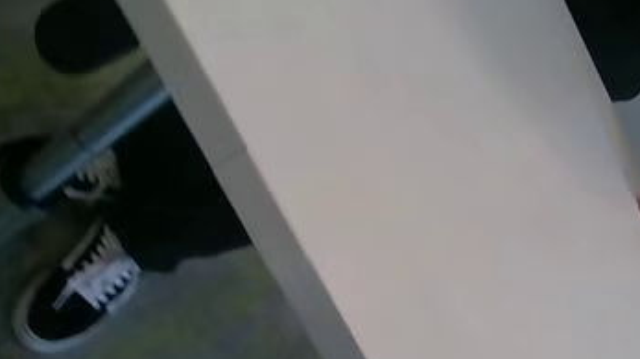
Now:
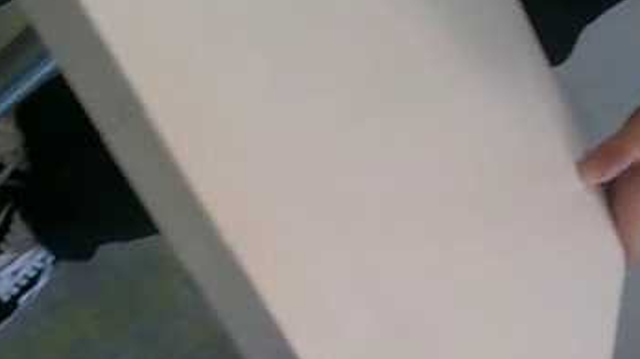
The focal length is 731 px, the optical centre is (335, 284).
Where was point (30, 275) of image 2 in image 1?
[118, 285]
